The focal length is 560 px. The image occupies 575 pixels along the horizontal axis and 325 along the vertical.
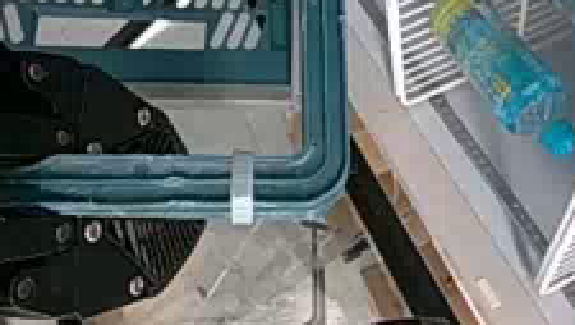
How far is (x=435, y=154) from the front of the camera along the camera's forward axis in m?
0.66

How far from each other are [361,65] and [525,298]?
15.43 inches

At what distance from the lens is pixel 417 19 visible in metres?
0.61

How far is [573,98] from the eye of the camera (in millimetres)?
665

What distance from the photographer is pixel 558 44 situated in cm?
71.8

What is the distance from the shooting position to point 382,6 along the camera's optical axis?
797mm

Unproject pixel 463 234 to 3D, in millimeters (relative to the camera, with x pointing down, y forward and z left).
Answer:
(80, 598, -198)

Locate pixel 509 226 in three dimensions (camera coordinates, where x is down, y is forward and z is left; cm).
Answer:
(7.1, 58.7, -24.9)

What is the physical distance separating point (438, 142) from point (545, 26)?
0.718ft

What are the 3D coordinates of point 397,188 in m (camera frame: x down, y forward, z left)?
(0.034, 0.718, -0.146)

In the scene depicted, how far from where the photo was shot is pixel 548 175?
0.61 metres

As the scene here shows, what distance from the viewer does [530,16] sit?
66.5 cm

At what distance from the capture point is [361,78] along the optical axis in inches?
30.23

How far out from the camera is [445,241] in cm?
60.0
